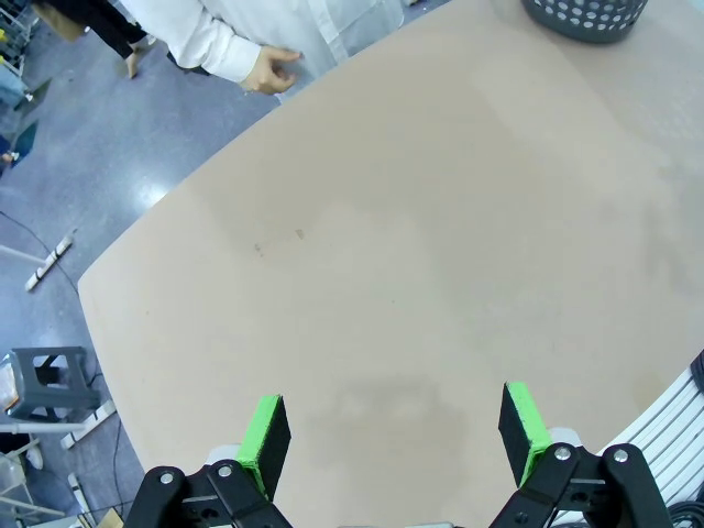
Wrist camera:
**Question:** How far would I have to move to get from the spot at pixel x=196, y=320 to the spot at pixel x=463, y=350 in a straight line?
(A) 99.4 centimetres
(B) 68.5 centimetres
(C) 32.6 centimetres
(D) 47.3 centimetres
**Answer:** (C) 32.6 centimetres

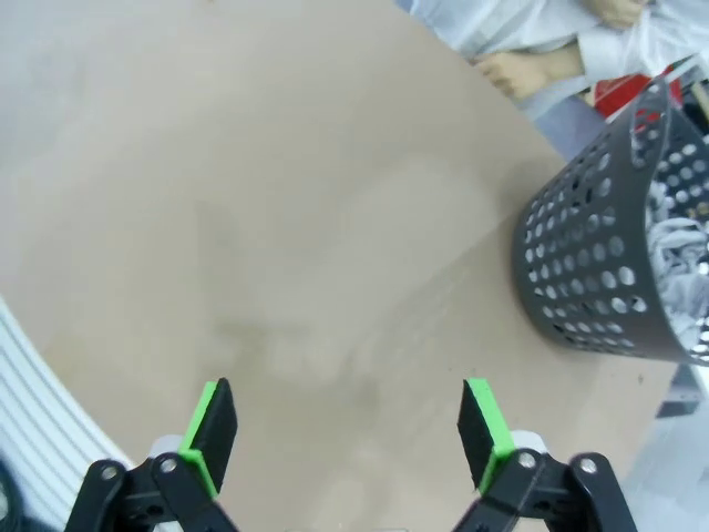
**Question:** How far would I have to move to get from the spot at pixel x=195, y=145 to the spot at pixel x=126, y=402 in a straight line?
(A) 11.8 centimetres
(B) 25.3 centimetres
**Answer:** (B) 25.3 centimetres

